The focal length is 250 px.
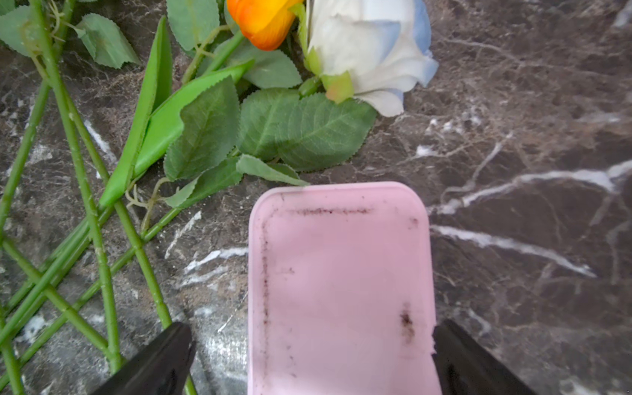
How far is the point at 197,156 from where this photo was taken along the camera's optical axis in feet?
0.45

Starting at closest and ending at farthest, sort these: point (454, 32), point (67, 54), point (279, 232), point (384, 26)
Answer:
point (384, 26), point (279, 232), point (454, 32), point (67, 54)

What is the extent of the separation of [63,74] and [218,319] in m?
0.22

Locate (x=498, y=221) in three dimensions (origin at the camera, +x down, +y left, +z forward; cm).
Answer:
(1.2, -10.0, 14.2)

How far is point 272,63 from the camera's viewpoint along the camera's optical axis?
5.82 inches

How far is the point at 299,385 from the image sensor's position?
123 millimetres

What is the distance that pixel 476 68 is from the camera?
0.15 m

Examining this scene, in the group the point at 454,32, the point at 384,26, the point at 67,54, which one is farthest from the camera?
the point at 67,54

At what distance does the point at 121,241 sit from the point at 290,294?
5.22 inches

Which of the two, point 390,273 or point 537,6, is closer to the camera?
point 390,273

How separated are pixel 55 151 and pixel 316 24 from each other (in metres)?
0.22

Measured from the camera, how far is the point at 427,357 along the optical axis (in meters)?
0.12

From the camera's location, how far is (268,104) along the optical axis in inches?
5.58

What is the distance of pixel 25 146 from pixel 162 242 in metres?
0.12

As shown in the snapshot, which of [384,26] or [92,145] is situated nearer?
[384,26]

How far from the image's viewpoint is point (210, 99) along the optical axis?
0.13m

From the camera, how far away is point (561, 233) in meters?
0.14

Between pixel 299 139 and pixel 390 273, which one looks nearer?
pixel 390 273

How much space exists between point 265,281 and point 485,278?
11.8 cm

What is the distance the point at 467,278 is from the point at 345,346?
7.6 cm

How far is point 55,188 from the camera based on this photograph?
7.28 inches

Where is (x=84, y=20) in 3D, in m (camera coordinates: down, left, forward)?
(-0.120, 0.169, 0.176)

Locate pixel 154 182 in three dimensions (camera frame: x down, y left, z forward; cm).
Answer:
(-1.0, 11.3, 17.4)
